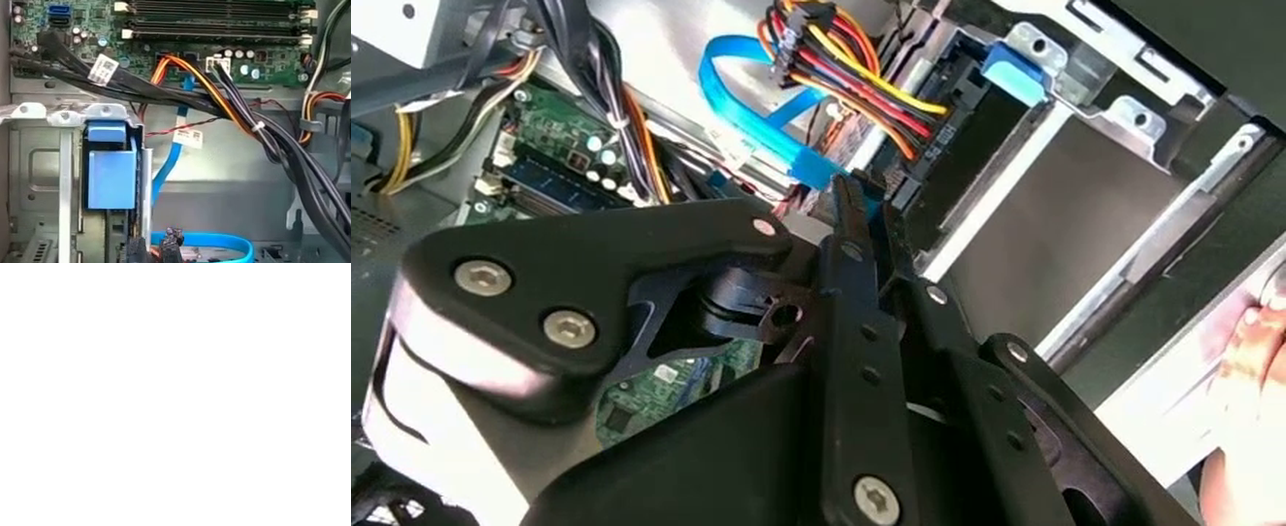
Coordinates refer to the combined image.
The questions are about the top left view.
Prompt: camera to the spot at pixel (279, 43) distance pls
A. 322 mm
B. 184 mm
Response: A. 322 mm

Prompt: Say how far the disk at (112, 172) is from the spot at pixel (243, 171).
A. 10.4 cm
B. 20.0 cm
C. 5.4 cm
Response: B. 20.0 cm

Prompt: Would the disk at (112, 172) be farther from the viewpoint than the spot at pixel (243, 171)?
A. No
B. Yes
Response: A. No

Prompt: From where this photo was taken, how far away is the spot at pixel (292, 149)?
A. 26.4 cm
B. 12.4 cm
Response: A. 26.4 cm

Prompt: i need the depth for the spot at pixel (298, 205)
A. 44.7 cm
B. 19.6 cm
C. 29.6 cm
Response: C. 29.6 cm

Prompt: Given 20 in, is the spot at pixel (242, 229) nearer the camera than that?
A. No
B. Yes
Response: B. Yes

